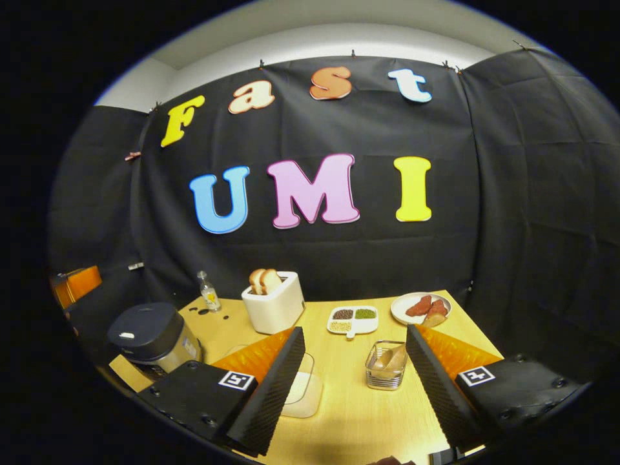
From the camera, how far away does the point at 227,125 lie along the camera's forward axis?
2.747 ft

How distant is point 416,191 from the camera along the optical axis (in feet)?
2.613

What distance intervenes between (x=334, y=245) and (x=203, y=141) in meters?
0.887

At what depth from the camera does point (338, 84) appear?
752 millimetres

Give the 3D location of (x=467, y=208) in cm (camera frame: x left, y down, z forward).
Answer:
(-75.7, -14.0, 78.5)

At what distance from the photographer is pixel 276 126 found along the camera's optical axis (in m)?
0.805

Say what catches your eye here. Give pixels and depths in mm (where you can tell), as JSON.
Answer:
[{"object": "wire chopstick holder", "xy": [385, 376]}, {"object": "white button", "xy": [126, 335]}, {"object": "wooden table", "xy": [345, 416]}, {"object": "white toaster", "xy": [270, 303], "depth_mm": 556}, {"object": "small bottle", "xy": [208, 294], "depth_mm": 734}]

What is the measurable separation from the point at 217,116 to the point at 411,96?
99.7 centimetres

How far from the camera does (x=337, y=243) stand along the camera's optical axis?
2.767 ft

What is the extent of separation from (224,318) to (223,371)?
775mm

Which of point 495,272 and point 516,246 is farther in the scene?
point 495,272

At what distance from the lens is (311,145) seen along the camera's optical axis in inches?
31.35

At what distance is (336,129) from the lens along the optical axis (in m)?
0.779

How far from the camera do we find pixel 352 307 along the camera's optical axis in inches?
26.52

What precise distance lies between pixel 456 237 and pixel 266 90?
4.154 feet

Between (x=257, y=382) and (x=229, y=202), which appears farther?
(x=229, y=202)

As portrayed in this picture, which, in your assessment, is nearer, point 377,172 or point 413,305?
point 413,305

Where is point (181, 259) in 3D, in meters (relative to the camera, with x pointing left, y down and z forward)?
(0.687, 0.151, 0.923)
